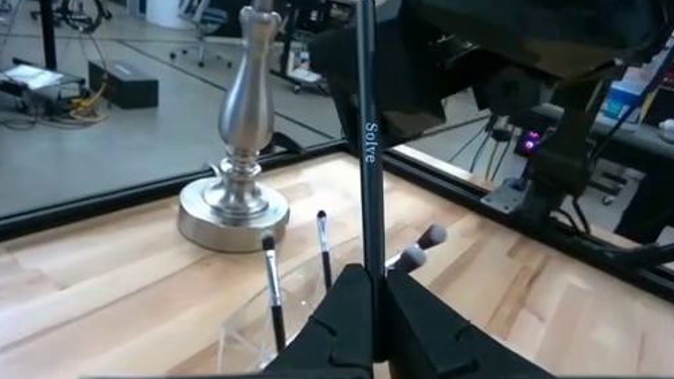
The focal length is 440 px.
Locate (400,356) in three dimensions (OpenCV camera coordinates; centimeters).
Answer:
(1.2, 3.2, 8.1)

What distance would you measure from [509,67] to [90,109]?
3.481 meters

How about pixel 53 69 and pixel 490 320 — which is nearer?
pixel 490 320

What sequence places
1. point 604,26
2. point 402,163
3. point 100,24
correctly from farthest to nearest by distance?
point 100,24 → point 402,163 → point 604,26

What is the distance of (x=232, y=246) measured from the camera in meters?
0.473

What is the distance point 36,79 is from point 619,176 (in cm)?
330.4

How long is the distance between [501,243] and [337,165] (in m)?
0.304

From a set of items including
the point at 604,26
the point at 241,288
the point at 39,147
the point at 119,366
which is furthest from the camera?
the point at 39,147

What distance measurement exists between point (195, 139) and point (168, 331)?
287.8cm

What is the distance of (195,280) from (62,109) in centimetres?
309.7

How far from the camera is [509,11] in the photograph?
4.97 inches

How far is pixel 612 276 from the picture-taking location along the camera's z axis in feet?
2.010

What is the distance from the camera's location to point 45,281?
14.94 inches

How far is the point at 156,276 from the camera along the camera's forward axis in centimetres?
41.8

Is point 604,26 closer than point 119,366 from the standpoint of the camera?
Yes

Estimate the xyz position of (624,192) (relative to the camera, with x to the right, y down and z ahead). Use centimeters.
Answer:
(60.1, 0.8, 89.6)

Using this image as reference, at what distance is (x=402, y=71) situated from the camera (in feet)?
0.550

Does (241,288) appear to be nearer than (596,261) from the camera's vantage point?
Yes

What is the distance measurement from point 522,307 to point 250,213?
0.334 meters

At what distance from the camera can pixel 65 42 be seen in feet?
12.966

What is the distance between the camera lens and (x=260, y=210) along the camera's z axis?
50.4 cm

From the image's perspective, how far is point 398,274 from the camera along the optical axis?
101 millimetres

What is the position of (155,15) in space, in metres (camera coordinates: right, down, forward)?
(-2.076, -1.985, 5.074)
